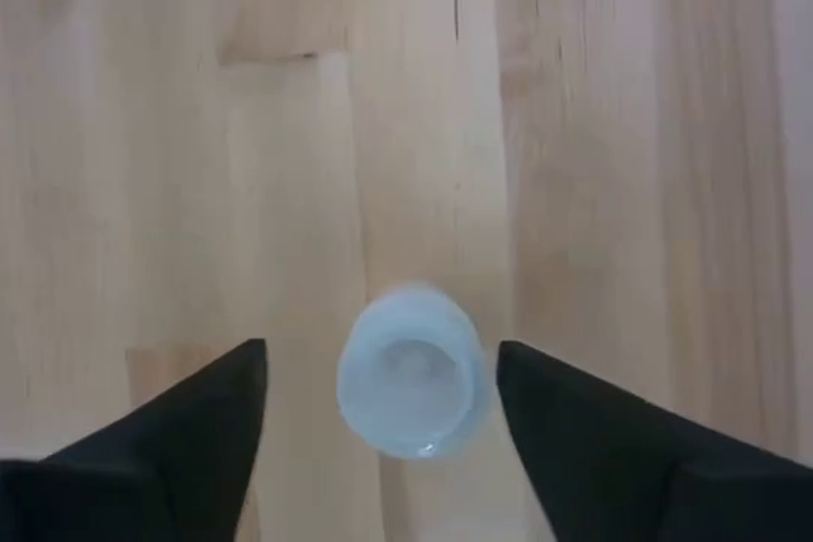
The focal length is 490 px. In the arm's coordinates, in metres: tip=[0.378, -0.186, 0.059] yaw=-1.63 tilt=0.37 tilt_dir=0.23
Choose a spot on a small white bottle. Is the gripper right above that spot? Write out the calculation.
Small white bottle: pixel (410, 374)
Spot straight below the gripper: (384, 360)
Gap right in the image ≈ 0.005 m
Gap up in the image ≈ 0.001 m
Image right, in the arm's axes = (cos(yaw), sin(yaw)) = (cos(-1.63), sin(-1.63)) = (-0.059, -0.998)
Image up, in the arm's axes = (-sin(yaw), cos(yaw)) = (0.998, -0.059)
Move = gap right × image right + gap up × image up = 0.005 × (-0.059, -0.998) + 0.001 × (0.998, -0.059) = (0.001, -0.005) m
Target = tip + move = (0.378, -0.186) + (0.001, -0.005) = (0.379, -0.191) m
Distance to move = √(0.001² + (-0.005)²) = 0.005 m
Lined up (within 0.02 m)? 0.005 < 0.02, so yes
